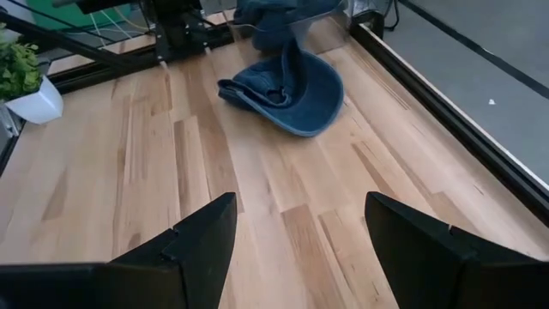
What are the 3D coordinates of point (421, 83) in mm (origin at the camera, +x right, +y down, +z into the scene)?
(238, -122, 467)

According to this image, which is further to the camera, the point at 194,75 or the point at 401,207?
the point at 194,75

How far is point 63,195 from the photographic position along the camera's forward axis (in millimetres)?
446

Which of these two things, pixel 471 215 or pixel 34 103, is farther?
pixel 34 103

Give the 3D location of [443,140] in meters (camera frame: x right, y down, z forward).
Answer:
(0.238, -0.023, 0.403)

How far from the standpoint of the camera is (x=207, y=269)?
0.073m

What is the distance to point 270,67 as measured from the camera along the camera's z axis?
533mm

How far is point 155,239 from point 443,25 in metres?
2.764

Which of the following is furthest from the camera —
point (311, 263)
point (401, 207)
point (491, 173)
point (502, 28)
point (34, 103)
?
point (502, 28)

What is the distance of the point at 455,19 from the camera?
88.83 inches

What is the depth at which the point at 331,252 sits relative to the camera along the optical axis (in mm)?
328

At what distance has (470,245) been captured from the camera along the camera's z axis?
6.4 centimetres

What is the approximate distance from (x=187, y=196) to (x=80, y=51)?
44.1 cm

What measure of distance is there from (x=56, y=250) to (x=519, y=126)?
1941mm

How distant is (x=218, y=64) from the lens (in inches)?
24.57

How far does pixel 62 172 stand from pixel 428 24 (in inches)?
103.89

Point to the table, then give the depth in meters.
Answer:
[299, 206], 0.372 meters

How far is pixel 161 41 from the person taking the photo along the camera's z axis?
26.16 inches
